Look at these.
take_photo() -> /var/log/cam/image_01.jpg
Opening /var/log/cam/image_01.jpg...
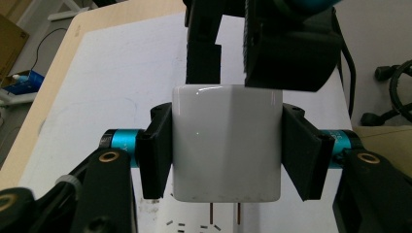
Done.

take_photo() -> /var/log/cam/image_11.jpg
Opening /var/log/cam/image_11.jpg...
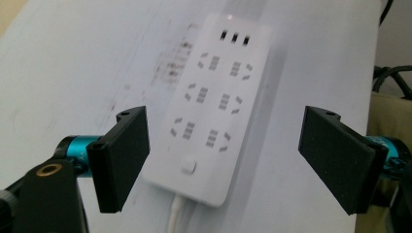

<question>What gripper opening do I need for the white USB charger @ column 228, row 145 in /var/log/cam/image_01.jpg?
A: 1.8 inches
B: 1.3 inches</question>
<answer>A</answer>
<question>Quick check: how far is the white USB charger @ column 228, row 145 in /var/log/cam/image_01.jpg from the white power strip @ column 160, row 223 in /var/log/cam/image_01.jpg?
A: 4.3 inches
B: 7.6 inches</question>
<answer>B</answer>
